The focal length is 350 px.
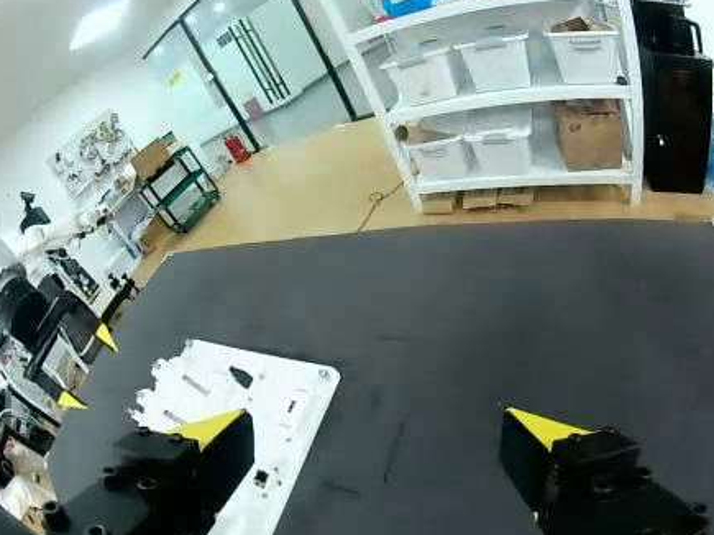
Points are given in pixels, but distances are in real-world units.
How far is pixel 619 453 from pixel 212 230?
9.696ft

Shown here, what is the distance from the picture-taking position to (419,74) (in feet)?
4.100

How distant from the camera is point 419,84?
4.208 feet

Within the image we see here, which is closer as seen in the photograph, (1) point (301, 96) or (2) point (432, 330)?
(2) point (432, 330)

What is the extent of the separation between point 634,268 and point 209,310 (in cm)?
61.5

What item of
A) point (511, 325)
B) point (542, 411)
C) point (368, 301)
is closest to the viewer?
point (542, 411)

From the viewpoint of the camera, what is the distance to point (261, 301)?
0.510 meters

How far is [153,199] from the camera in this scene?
2965 mm

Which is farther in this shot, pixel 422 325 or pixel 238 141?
pixel 238 141

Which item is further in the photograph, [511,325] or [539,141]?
[539,141]

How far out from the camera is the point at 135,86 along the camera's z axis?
9.985 feet

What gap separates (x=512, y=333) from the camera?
0.296m

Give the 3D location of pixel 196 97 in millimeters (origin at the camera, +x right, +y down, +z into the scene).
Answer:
(-1931, -2025, 3446)

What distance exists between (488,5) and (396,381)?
132.1 cm

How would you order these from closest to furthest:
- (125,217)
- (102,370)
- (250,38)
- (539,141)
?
(102,370) < (539,141) < (250,38) < (125,217)

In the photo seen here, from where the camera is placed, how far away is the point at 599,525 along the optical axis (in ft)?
0.133

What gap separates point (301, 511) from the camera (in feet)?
0.827

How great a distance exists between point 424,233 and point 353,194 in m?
1.667

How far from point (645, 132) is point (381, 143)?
1831 mm

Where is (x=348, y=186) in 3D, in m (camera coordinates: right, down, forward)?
(-0.057, -0.519, 2.181)

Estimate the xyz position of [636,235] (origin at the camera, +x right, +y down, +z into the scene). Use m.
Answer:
(0.312, -0.044, 0.299)

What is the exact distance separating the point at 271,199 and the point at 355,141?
825mm

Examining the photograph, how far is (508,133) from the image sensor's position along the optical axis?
1269 mm
